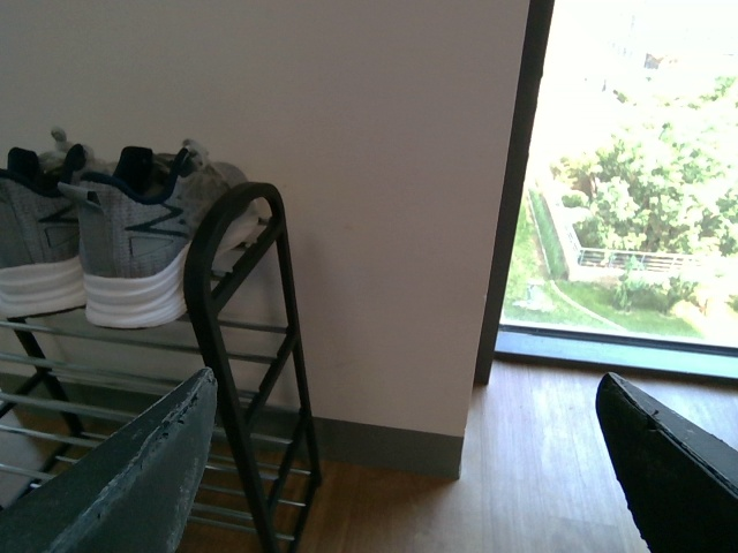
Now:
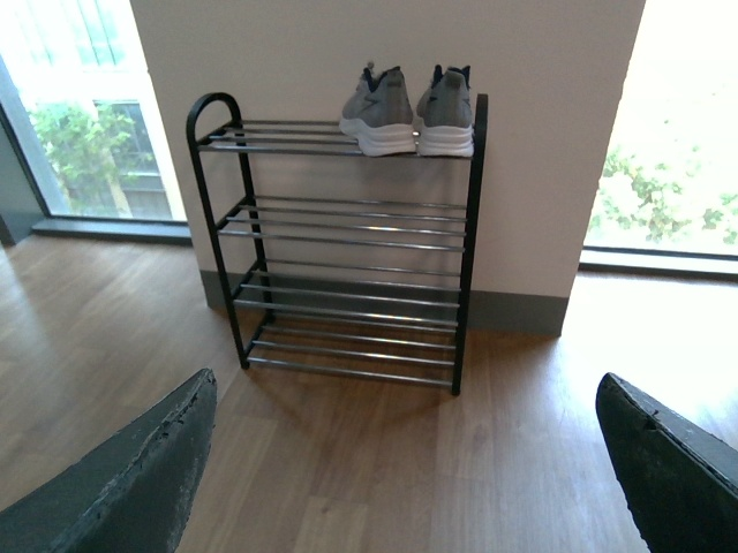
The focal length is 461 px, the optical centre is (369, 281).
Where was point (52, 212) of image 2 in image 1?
hidden
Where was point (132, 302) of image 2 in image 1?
hidden
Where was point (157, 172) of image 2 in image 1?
hidden
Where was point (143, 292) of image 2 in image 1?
hidden
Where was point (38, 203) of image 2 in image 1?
hidden
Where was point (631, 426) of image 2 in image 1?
on the gripper
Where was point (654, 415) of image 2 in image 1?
on the gripper
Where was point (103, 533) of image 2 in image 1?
on the gripper
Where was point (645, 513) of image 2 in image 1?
on the gripper
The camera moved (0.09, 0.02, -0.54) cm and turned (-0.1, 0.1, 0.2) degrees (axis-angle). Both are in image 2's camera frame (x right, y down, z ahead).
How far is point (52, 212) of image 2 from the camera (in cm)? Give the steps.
Same point in image 1: hidden, so can't triangulate
Depth by eye ≈ 165.9 cm
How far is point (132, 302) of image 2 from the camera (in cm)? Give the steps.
Same point in image 1: hidden, so can't triangulate
Depth by eye ≈ 128.1 cm
